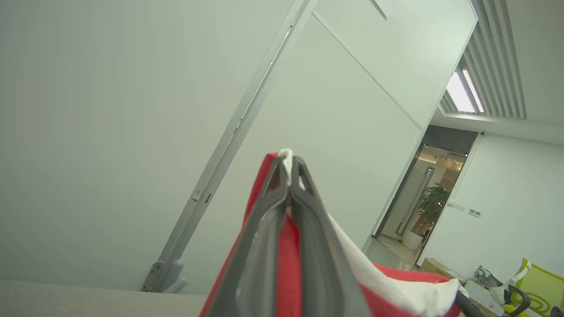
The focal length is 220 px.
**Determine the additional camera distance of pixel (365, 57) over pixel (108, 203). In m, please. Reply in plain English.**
About 0.364 meters further away.

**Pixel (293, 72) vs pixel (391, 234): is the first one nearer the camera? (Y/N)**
Y

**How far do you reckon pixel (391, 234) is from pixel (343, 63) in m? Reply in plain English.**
Just about 4.195 meters.

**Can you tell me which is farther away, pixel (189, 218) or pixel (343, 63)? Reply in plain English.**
My answer is pixel (343, 63).

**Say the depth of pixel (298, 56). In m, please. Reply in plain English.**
About 0.775 meters from the camera.

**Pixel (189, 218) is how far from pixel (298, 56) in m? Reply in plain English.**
I get 0.681 meters.

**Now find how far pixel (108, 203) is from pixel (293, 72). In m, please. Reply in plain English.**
Around 0.709 meters, point to point.

